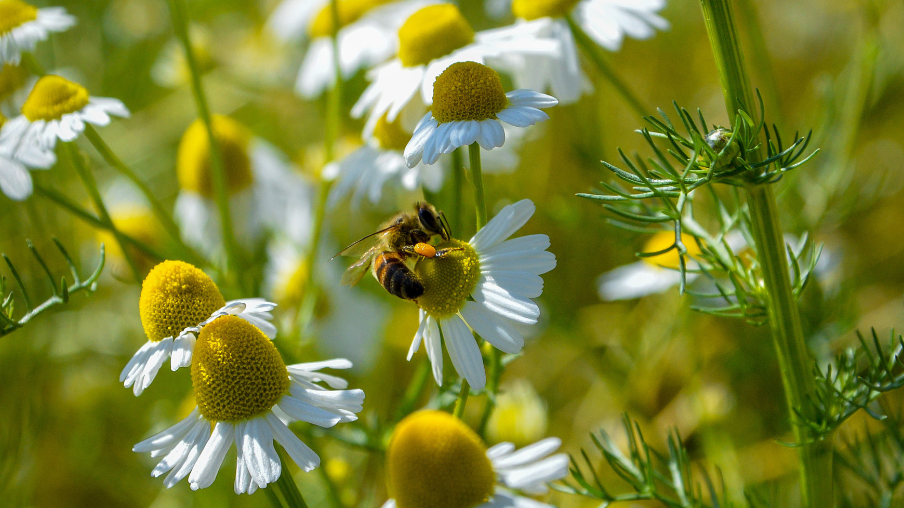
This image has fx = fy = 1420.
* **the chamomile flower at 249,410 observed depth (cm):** 15
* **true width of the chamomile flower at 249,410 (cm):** 2
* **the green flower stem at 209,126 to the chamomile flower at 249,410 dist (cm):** 6
